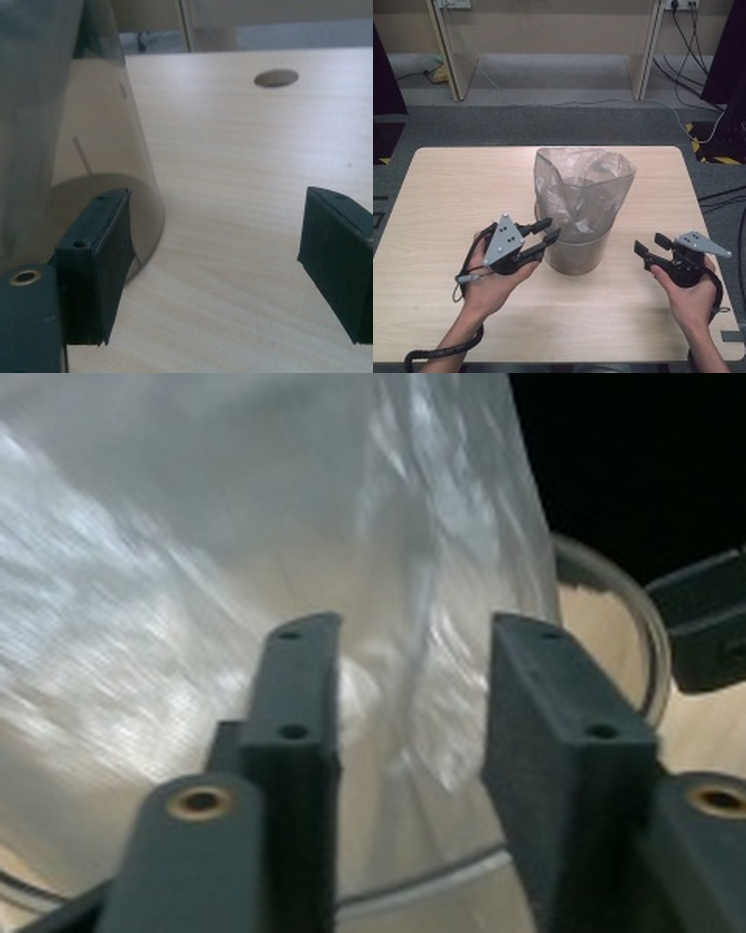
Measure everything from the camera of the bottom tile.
How much distance separates the camera from the point at (529, 654)? A rough figure will do. Spell it out.
ten centimetres
Depth reading at the point at (149, 916)? A rough figure will do. Spell it out.
six centimetres
Quick check: how far is the point at (149, 916) from the point at (535, 845)? A rough figure will do. Spell it out.
four centimetres
The point at (192, 912) and the point at (234, 421): which is further from the camera?
the point at (234, 421)
